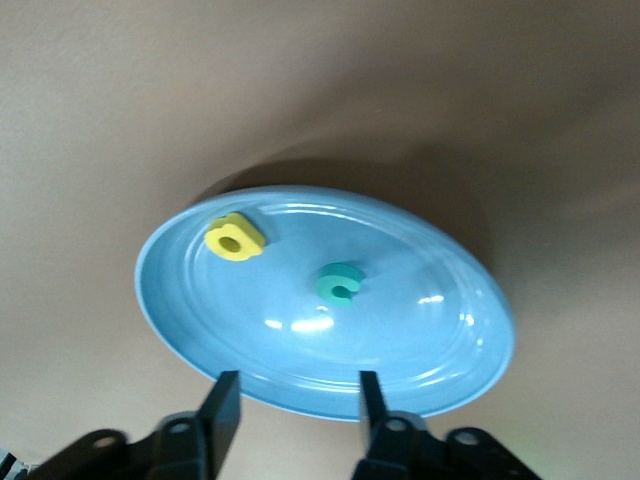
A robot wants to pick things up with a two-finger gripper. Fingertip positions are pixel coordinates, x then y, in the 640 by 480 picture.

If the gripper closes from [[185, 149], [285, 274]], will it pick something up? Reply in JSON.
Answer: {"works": true}

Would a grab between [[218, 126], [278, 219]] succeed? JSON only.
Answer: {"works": true}

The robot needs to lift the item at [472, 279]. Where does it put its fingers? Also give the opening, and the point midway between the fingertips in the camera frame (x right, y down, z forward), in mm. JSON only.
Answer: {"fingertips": [[166, 160], [276, 277]], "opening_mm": 77, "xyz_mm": [-45, -9, 181]}

